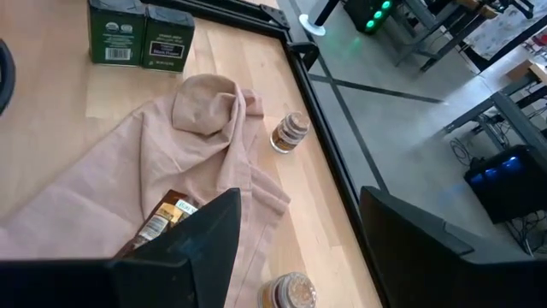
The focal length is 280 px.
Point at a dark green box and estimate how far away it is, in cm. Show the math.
Location: (169, 22)
Endpoints: (145, 36), (190, 41)
Size in pixels = √((190 − 145)² + (41 − 36)²) = 45 px
Actual size ≈ 5.6 cm
Depth = focal length × actual size ÷ size in pixels = 280 × 5.6 ÷ 45 = 34.8 cm
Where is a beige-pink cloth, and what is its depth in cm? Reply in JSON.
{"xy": [179, 148], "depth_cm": 33.2}
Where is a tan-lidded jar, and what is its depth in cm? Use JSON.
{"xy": [287, 292], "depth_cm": 26.0}
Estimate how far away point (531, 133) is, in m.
2.270
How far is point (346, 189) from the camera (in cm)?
42.6
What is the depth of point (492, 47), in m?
4.508
